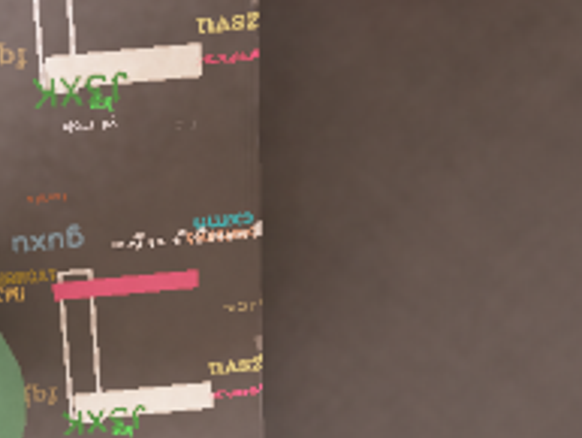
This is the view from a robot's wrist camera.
Q: Say the depth of pixel (x=523, y=427).
A: 29.3 cm
Q: Estimate the camera's range to pixel (x=471, y=370).
A: 28.4 cm
Q: What's the depth to pixel (x=450, y=7)?
A: 25.0 cm
Q: Checking: how far is pixel (x=297, y=110) from my camera right now?
A: 25.1 cm
Q: How far off is pixel (x=381, y=191) from whoever took this picture?
A: 26.2 cm
Q: If I'm looking through this camera, how far away is pixel (x=242, y=303)?
A: 25.1 cm
Q: What's the spatial distance between pixel (x=297, y=110) and pixel (x=471, y=370)?
A: 7.5 cm
